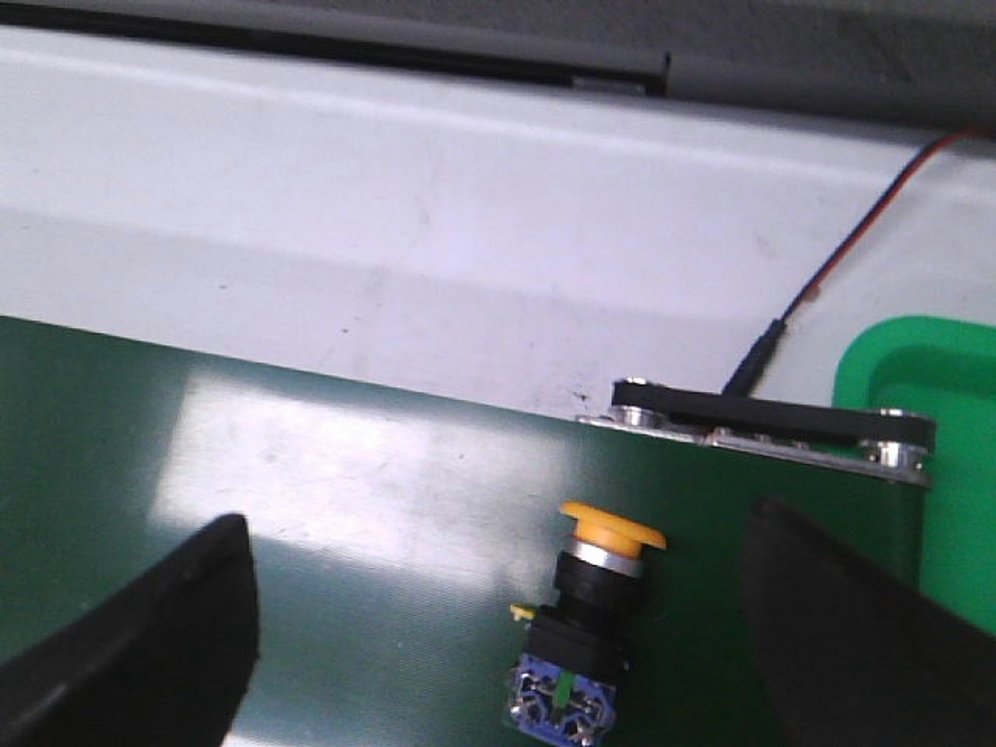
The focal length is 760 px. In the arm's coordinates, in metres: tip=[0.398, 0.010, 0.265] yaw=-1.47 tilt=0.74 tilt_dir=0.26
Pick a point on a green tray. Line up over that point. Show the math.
Green tray: at (925, 364)
Spot straight below the gripper: (572, 608)
Gap right in the picture ≈ 0.155 m
Gap up in the picture ≈ 0.098 m
Picture right, in the arm's axes = (cos(yaw), sin(yaw)) = (cos(-1.47), sin(-1.47)) = (0.101, -0.995)
Picture up, in the arm's axes = (-sin(yaw), cos(yaw)) = (0.995, 0.101)
Move = gap right * picture right + gap up * picture up = 0.155 * (0.101, -0.995) + 0.098 * (0.995, 0.101) = (0.113, -0.144) m
New position = tip + move = (0.398, 0.010) + (0.113, -0.144) = (0.511, -0.134) m
Distance to move = sqrt(0.113^2 + (-0.144)^2) = 0.183 m
Lined up before moving (within 0.02 m)? 0.183 >= 0.02, so no
